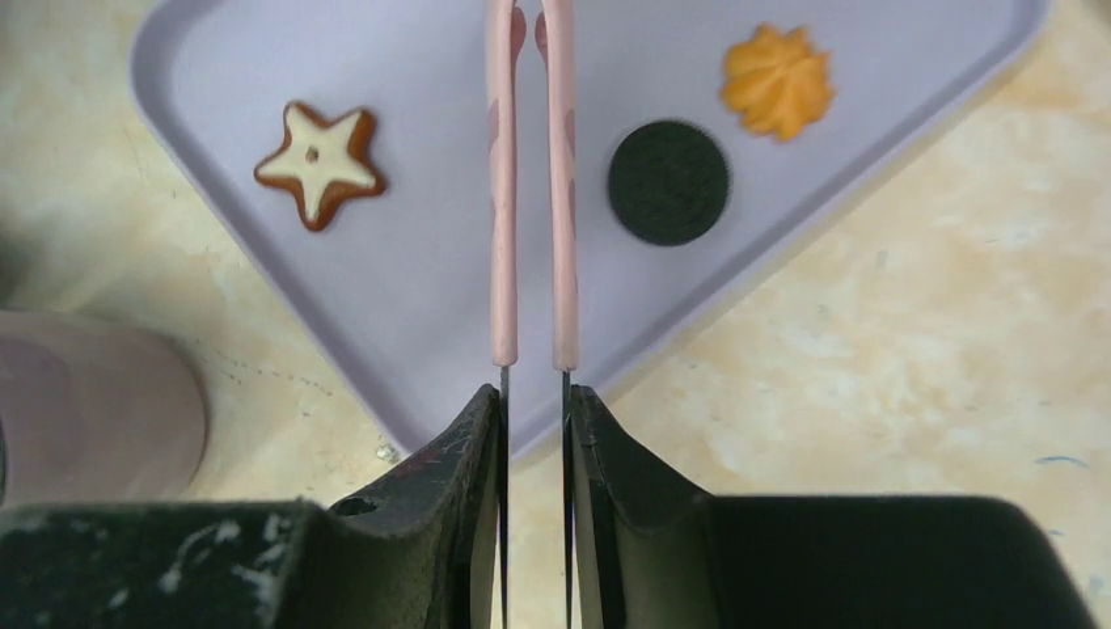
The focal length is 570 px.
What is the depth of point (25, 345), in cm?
15.4
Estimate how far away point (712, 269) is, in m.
0.219
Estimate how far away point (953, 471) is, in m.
0.217
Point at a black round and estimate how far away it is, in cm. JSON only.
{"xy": [668, 169], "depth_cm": 20.9}
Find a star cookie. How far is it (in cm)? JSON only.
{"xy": [317, 167], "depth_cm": 21.0}
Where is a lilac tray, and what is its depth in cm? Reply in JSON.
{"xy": [380, 281], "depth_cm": 21.9}
